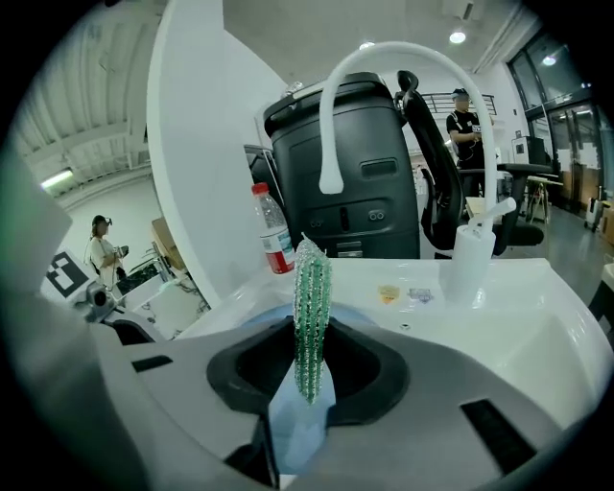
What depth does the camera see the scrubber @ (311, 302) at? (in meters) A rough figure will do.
0.08 m or so.

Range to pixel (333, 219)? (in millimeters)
Its depth is about 546 mm.

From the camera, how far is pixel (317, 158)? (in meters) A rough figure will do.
0.48 m or so.

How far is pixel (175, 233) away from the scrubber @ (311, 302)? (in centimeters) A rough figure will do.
That's roughly 47 cm.

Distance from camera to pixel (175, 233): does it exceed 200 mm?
Yes.

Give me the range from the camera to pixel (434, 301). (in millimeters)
Roughly 184 mm.

